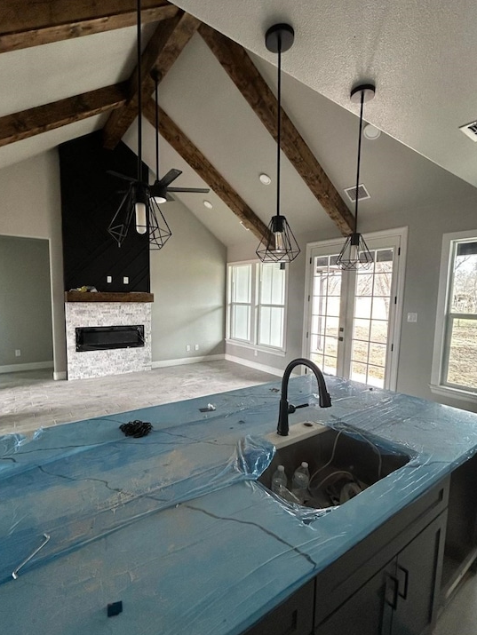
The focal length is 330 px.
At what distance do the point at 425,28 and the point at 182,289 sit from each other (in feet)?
19.1

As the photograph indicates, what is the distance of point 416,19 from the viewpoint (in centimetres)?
134

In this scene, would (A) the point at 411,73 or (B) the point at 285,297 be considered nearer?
(A) the point at 411,73

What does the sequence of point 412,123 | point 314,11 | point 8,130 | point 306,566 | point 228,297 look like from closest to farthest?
point 306,566, point 314,11, point 412,123, point 8,130, point 228,297

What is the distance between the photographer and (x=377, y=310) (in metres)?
4.46

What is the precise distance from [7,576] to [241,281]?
662cm

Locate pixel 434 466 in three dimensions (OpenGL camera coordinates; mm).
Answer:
(771, -590, -1284)

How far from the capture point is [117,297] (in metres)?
5.74

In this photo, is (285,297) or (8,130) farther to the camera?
(285,297)

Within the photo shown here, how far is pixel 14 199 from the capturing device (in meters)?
5.01

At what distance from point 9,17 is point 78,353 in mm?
4453

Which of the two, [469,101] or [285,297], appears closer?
[469,101]

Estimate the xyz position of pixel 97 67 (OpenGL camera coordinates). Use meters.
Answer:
(-1.42, 2.51, -3.32)

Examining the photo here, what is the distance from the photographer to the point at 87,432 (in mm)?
1512

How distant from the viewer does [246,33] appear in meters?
1.56

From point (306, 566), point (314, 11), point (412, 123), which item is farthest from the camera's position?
point (412, 123)

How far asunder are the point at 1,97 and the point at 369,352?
493 cm

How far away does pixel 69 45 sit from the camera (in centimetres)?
269

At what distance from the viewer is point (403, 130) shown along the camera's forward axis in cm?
217

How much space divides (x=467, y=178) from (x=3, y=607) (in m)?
3.74

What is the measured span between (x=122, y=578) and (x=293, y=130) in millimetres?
4118

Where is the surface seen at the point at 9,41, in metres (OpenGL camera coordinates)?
(-1.47, 1.76, -2.12)

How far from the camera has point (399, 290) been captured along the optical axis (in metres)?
4.19
